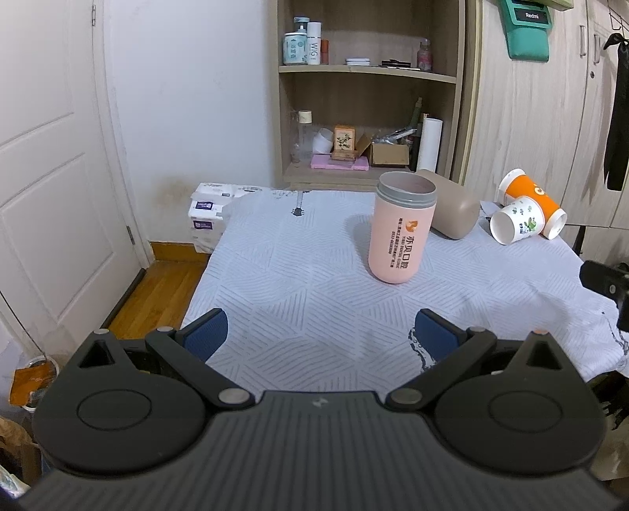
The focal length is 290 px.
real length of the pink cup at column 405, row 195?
Approximately 122 mm.
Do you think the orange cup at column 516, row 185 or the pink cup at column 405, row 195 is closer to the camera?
The pink cup.
